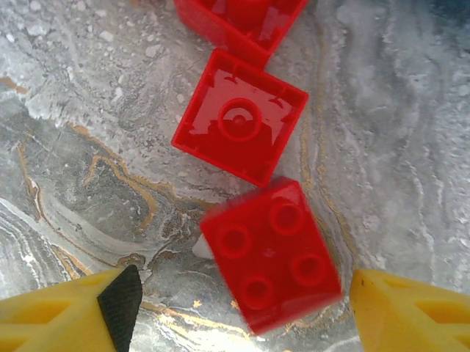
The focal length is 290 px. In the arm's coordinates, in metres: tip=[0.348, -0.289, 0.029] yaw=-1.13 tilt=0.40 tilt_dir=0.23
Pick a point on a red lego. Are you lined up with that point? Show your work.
Red lego: at (263, 236)
Going straight down, the gripper lands at: (242, 284)
Gap right in the picture ~ 0.005 m
Gap up in the picture ~ 0.018 m
Picture right, in the arm's axes = (cos(yaw), sin(yaw)) = (cos(-1.13), sin(-1.13)) = (0.427, -0.904)
Picture up, in the arm's axes = (-sin(yaw), cos(yaw)) = (0.904, 0.427)
Move = gap right * picture right + gap up * picture up = 0.005 * (0.427, -0.904) + 0.018 * (0.904, 0.427) = (0.018, 0.003) m
Target = tip + move = (0.348, -0.289) + (0.018, 0.003) = (0.366, -0.286) m
Length of the move = sqrt(0.018**2 + 0.003**2) = 0.018 m
Lined up (within 0.02 m)? 0.018 < 0.02, so yes
